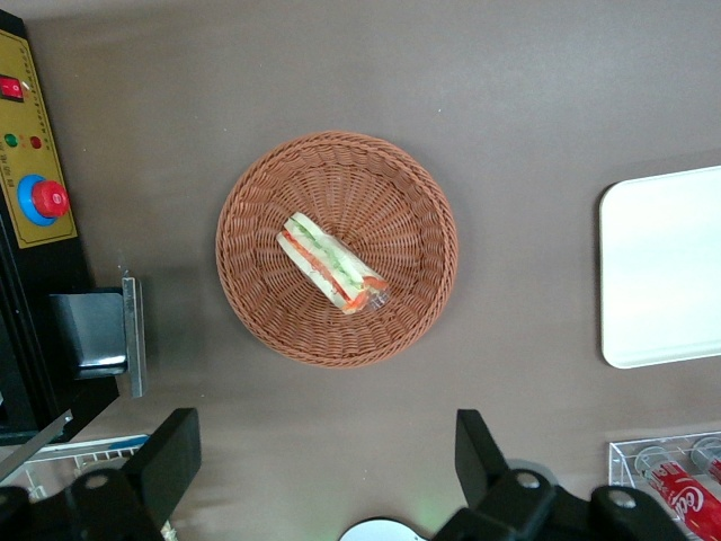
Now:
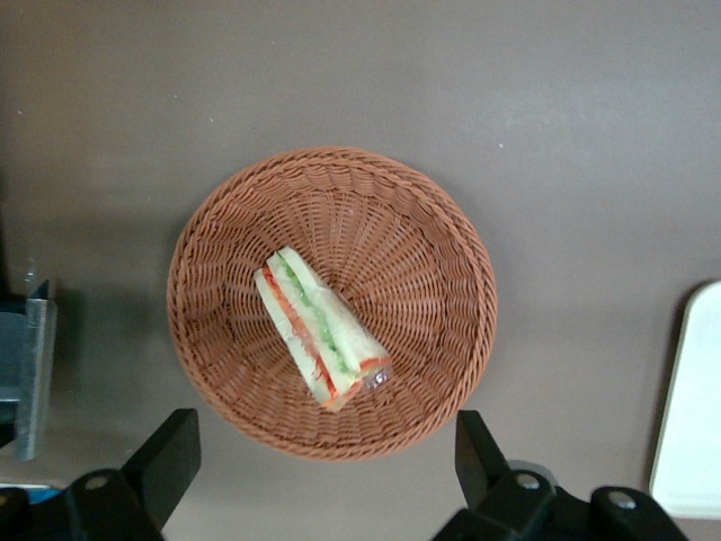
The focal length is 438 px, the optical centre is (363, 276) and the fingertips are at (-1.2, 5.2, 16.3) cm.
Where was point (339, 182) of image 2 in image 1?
[326, 157]
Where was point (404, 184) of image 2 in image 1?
[372, 149]
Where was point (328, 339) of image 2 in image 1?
[338, 266]
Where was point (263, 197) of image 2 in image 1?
[273, 179]
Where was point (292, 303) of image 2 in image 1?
[308, 249]
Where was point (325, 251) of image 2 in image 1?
[325, 211]
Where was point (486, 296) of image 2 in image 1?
[446, 221]
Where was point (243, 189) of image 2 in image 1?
[259, 175]
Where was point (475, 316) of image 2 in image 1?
[441, 237]
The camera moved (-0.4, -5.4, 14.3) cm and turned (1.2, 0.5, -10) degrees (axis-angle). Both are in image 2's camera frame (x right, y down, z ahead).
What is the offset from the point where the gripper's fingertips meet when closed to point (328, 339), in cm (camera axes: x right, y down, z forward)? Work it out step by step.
In image 1: (338, 266)
Lens distortion: small
Corrected for the turn = (338, 266) rotated by (-1.2, -0.5, 10) degrees = (336, 271)
Disparity in y = 271 - 339 = -68 px
Pixels from centre = 271 - 276 = -5 px
Depth = (focal length × move down - pixels from centre × move ahead) / disparity = (438 × (-5.4) - (-5) × 14.3) / (-68) = (-2365.2 - (-71.5)) / (-68) = -2293.7 / (-68) = 33.7 cm
Right of the camera = (x - centre x) × depth / focal length = (328 - 363) × 33.7 / 438 = -2.7 cm
Down from the camera = (y - centre y) × depth / focal length = (339 - 276) × 33.7 / 438 = 4.8 cm
From the fingertips = (right, down, depth) - fingertips = (-2.7, 4.8, 33.7) - (-1.2, 5.2, 16.3) = (-1.5, -0.4, 17.4) cm
Between the fingers? no
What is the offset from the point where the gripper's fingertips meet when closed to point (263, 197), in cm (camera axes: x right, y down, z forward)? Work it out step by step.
In image 1: (273, 179)
Lens distortion: small
Corrected for the turn = (273, 179) rotated by (-1.2, -0.5, 10) degrees = (287, 174)
Disparity in x = 287 - 263 = 24 px
Pixels from centre = 287 - 363 = -76 px
Depth = (focal length × move right - pixels from centre × move ahead) / disparity = (438 × (-0.4) - (-76) × 14.3) / 24 = (-175.2 - (-1086.8)) / 24 = 911.6 / 24 = 38.0 cm
Right of the camera = (x - centre x) × depth / focal length = (263 - 363) × 38.0 / 438 = -8.7 cm
Down from the camera = (y - centre y) × depth / focal length = (197 - 276) × 38.0 / 438 = -6.9 cm
From the fingertips = (right, down, depth) - fingertips = (-8.7, -6.9, 38.0) - (-1.2, 5.2, 16.3) = (-7.5, -12.1, 21.7) cm
Between the fingers? no
